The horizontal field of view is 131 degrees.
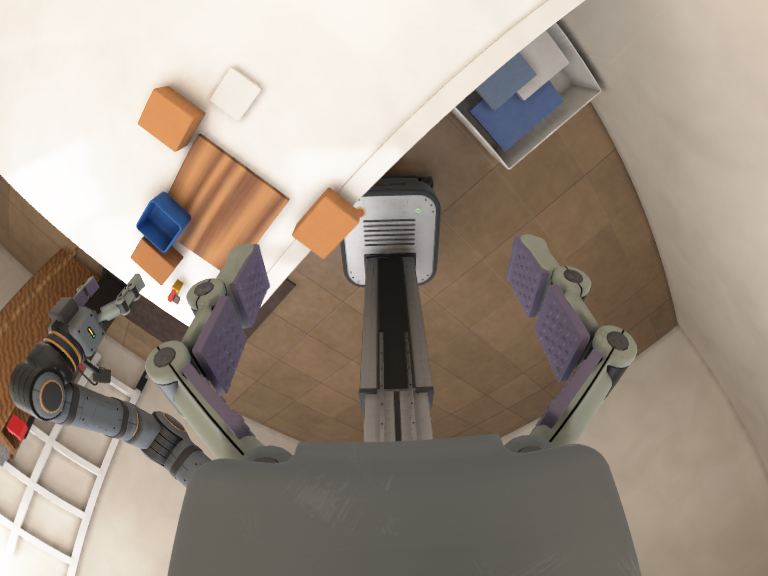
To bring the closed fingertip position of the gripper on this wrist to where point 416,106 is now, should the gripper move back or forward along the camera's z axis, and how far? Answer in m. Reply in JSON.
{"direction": "forward", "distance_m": 0.362}

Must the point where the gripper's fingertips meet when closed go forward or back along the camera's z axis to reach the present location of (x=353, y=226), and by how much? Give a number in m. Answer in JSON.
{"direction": "forward", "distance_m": 0.439}

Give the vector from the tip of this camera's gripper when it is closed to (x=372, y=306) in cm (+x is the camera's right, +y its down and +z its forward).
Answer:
(-4.1, 7.6, 101.7)

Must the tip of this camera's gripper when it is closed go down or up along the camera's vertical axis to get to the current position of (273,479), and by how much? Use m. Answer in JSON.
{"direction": "down", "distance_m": 0.042}

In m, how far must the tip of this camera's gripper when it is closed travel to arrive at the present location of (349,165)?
0.476

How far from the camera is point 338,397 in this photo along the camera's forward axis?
8.109 ft

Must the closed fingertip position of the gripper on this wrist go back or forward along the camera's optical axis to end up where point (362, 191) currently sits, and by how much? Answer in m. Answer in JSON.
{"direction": "forward", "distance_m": 0.451}

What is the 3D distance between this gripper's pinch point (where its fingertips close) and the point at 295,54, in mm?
496

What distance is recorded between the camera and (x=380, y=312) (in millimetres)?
1128

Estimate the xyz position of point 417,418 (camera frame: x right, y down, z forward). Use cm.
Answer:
(8.5, 33.1, 80.4)

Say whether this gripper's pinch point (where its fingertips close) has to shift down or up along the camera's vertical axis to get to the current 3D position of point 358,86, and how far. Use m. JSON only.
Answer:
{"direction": "up", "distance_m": 0.317}

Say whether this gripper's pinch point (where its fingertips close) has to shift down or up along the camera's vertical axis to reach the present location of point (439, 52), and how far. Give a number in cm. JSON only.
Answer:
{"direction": "up", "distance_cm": 36.8}

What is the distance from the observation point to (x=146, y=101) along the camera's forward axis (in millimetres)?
454

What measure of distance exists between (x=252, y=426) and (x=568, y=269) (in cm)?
312.6

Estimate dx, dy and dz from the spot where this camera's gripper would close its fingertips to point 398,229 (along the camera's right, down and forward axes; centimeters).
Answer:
(5.7, -22.5, 120.4)

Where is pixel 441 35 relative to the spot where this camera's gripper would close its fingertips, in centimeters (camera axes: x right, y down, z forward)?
(9.0, -39.2, 28.6)

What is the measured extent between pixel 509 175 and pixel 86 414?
166.9cm

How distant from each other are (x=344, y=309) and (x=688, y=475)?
2.767 m

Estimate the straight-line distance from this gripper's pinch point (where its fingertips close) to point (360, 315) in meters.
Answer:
1.831

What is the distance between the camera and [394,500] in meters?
0.042
